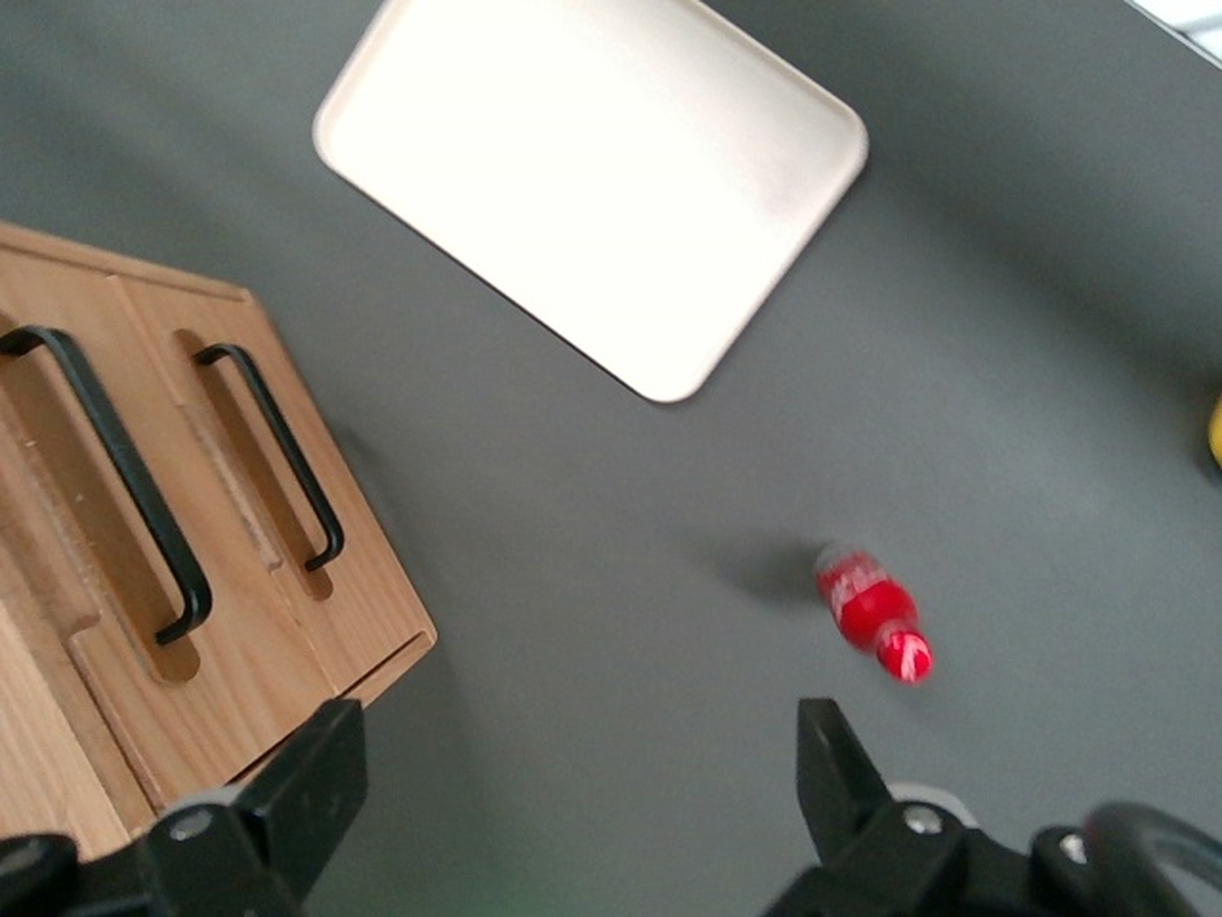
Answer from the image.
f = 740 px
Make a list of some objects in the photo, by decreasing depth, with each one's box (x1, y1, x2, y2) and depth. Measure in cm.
white tray: [315, 0, 867, 401], 58.4 cm
red bottle: [815, 544, 934, 684], 46.5 cm
wooden drawer cabinet: [0, 224, 435, 856], 36.2 cm

